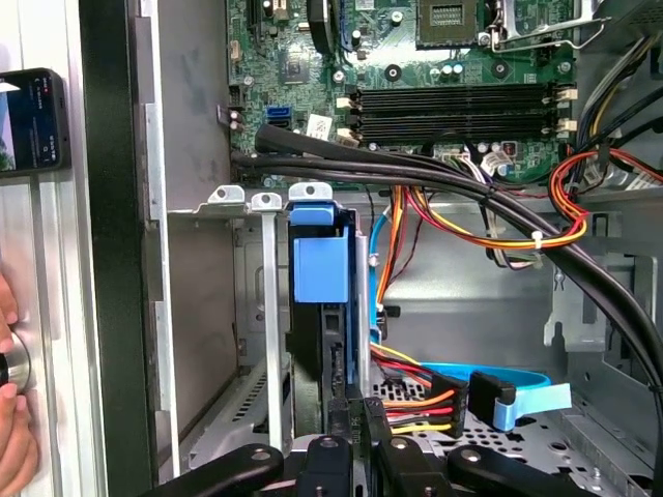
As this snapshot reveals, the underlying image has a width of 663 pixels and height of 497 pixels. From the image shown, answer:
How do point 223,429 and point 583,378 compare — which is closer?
point 223,429

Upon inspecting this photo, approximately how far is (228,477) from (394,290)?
0.786ft

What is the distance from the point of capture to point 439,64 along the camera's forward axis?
0.950 ft

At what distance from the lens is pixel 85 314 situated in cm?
34.3

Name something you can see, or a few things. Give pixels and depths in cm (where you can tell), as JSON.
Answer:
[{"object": "green motherboard", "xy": [414, 62], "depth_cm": 29.1}, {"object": "flat blue cable", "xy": [518, 398]}, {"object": "disk", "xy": [316, 312], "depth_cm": 16.9}]

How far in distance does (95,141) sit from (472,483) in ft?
0.544

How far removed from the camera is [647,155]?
292mm

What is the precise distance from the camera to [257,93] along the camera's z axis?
300mm

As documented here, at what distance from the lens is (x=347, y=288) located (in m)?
0.166

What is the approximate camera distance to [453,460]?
106 mm

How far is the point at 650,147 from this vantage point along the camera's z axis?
0.957 feet

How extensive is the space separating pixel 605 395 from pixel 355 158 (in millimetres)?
214

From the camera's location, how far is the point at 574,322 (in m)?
0.254

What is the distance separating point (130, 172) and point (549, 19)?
290 millimetres

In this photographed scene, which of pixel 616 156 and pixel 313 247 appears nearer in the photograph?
pixel 313 247

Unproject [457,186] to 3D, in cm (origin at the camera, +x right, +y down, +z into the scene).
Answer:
(7.3, -3.8, 23.7)

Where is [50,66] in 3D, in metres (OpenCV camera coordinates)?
(-0.228, -0.151, 0.328)

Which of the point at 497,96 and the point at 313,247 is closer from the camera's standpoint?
the point at 313,247
